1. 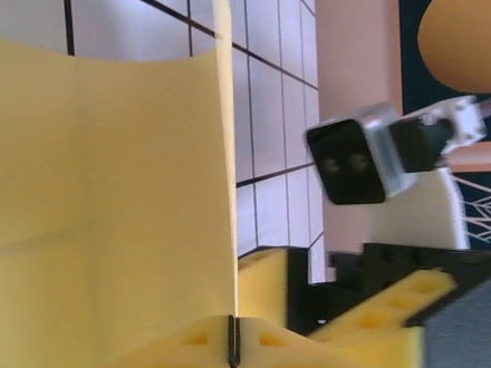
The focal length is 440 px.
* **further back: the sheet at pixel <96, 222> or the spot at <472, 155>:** the spot at <472, 155>
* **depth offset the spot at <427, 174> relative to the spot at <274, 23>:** -9 inches
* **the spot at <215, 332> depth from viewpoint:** 3 inches
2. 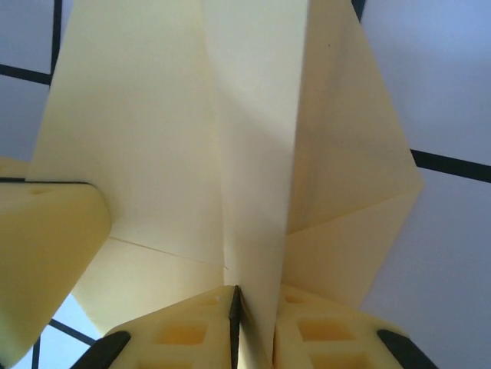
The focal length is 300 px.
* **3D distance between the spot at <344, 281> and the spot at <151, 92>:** 3 inches
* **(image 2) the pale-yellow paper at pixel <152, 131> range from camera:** 4 inches
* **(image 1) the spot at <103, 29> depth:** 7 inches
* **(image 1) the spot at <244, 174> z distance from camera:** 13 inches
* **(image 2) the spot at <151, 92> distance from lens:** 4 inches
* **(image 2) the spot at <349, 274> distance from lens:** 3 inches
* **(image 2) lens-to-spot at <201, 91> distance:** 4 inches
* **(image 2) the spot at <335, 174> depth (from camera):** 3 inches
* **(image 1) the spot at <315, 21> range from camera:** 24 inches
